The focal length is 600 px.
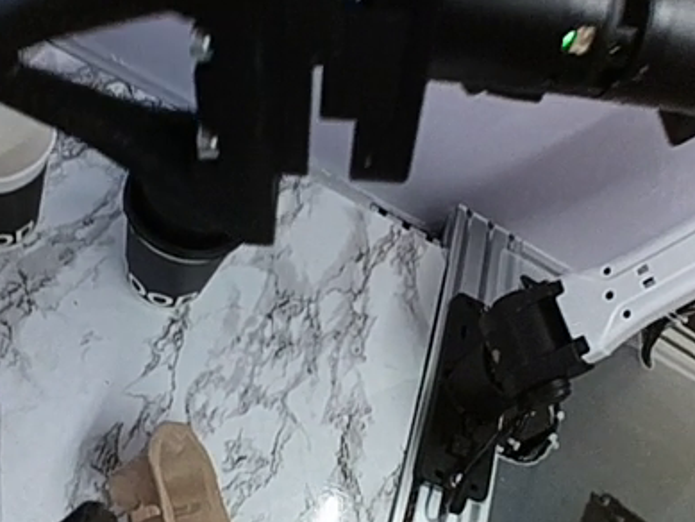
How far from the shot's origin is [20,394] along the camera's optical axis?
370mm

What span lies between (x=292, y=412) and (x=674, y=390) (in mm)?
497

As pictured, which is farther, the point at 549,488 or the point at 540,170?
the point at 540,170

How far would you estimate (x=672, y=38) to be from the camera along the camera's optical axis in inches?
4.90

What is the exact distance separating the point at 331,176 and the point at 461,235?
15.6cm

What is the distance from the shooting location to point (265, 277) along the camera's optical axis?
0.508m

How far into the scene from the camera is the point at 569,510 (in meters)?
0.512

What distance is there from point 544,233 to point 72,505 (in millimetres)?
556

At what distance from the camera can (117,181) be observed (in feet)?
1.612

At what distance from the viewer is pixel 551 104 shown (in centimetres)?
54.7

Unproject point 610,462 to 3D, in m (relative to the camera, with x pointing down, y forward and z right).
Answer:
(0.210, 0.563, 0.270)

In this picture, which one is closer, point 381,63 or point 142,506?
point 381,63

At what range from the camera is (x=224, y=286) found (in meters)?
0.485

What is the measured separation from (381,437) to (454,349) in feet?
0.385

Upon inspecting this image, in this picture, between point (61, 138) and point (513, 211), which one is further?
point (513, 211)

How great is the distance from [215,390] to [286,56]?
381mm

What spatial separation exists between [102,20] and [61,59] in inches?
20.82

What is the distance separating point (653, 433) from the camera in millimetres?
610

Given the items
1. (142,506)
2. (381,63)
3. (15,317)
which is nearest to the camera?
(381,63)

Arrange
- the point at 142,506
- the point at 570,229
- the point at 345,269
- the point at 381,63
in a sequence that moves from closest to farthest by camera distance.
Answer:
the point at 381,63, the point at 142,506, the point at 345,269, the point at 570,229

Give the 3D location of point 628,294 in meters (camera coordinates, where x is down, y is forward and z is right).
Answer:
(0.025, 0.389, 0.194)

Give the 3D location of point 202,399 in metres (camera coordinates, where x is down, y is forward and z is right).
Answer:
(0.102, 0.429, -0.106)

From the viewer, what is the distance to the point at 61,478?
0.355 metres
